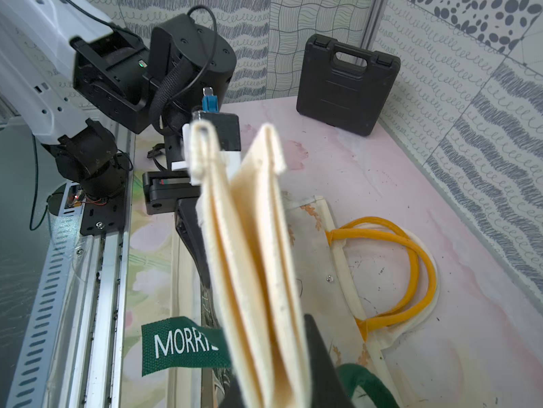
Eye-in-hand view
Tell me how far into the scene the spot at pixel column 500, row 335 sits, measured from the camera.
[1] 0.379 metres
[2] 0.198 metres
1
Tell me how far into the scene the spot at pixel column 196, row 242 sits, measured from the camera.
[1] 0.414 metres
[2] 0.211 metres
2
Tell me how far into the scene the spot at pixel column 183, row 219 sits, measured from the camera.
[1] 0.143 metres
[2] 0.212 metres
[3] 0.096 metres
2
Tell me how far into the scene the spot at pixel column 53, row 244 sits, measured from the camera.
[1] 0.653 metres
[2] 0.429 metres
2
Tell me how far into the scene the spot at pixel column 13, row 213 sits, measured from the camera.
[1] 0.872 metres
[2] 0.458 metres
2
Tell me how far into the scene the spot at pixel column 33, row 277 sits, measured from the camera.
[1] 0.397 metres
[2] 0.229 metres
1
